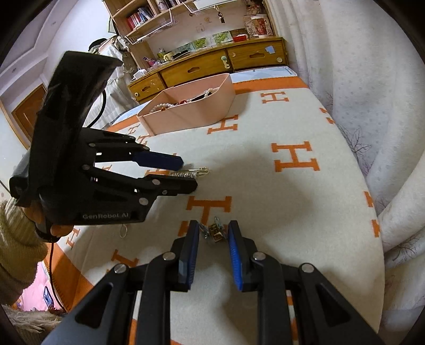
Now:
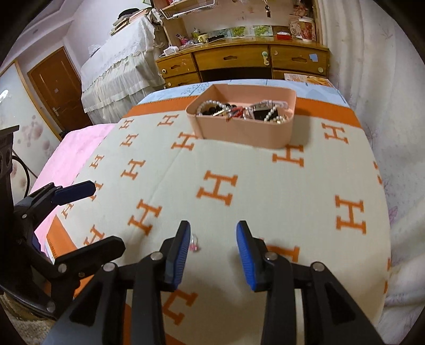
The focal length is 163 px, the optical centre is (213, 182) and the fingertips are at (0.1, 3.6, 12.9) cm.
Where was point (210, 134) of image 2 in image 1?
[158, 129]
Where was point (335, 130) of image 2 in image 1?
[274, 95]
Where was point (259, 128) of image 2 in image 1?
[189, 109]
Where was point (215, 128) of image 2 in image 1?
[159, 122]
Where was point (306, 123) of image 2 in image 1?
[244, 97]
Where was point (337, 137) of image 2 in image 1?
[276, 99]
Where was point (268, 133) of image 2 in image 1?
[198, 111]
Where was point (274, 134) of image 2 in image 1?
[202, 111]
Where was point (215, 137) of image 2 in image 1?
[162, 131]
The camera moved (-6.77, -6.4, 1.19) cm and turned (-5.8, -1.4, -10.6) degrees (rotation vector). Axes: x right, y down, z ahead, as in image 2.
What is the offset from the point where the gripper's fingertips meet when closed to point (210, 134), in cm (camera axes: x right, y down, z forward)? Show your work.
In image 1: (158, 129)
Lens distortion: too large to triangulate
Estimated depth ≈ 25.4 cm
Right of the camera ≈ -0.4 cm
Down from the camera ≈ -7.7 cm
Offset = (right, down, depth) − fingertips = (-0.4, -7.7, 25.4) − (0.1, 3.6, 12.9) = (-0.5, -11.3, 12.5) cm
Between the fingers? no
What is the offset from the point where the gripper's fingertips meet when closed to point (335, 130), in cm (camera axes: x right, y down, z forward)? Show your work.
In image 1: (274, 95)
Lens distortion: large, but it has little effect on this depth
Corrected for the turn = (274, 95) rotated by (5.8, 1.4, 10.6) degrees = (300, 86)
Parallax in y = 86 − 130 = -44 px
Pixels from centre = 86 − 182 = -96 px
Depth = (focal length × move down − pixels from centre × move ahead) ÷ parallax = (163 × (-6.4) − (-96) × 1.19) ÷ (-44) = (-1043.2 − (-114.24)) ÷ (-44) = -928.96 ÷ (-44) = 21.1 cm
Right of the camera ≈ 21.1 cm
Down from the camera ≈ -8.9 cm
Offset = (right, down, depth) − fingertips = (21.1, -8.9, 21.1) − (0.1, 3.6, 12.9) = (21.0, -12.5, 8.2) cm
Between the fingers? no
